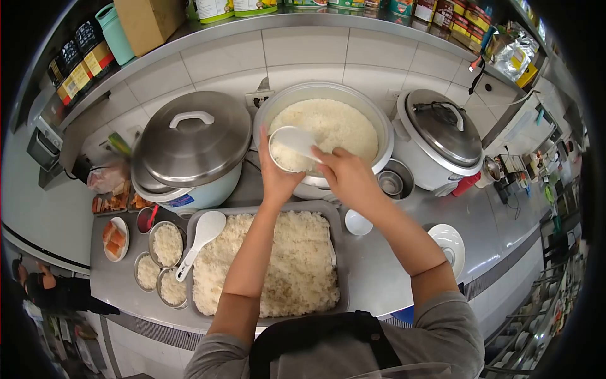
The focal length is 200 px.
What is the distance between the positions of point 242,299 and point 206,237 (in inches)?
10.94

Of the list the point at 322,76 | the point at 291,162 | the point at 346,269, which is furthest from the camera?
the point at 322,76

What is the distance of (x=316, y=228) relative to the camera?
600 mm

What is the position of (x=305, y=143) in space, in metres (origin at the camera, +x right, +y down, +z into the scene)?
(0.014, -0.108, 0.394)

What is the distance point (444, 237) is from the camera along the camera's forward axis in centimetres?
59.8

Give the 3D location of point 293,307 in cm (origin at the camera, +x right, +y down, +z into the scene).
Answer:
(-1.6, 33.6, 51.1)

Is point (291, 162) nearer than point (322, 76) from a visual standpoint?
Yes

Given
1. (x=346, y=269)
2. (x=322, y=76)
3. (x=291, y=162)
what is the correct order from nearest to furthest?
(x=291, y=162) → (x=346, y=269) → (x=322, y=76)

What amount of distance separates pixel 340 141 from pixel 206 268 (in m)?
0.584

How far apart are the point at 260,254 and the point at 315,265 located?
0.761ft

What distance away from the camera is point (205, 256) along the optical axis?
1.724ft

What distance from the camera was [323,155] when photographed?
0.340m

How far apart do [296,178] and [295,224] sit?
0.723 feet

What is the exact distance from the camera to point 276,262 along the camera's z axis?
0.577 m

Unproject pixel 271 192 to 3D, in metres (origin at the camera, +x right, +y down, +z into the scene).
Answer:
(-0.057, -0.005, 0.401)

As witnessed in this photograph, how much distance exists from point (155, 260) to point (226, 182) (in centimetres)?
41.3

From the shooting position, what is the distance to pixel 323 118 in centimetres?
65.7

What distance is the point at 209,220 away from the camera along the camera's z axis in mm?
561

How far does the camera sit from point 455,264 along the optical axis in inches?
22.03

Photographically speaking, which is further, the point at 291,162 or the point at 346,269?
the point at 346,269

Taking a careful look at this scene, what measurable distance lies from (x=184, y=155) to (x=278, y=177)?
33.7 centimetres

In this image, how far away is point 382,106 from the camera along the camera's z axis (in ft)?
2.695
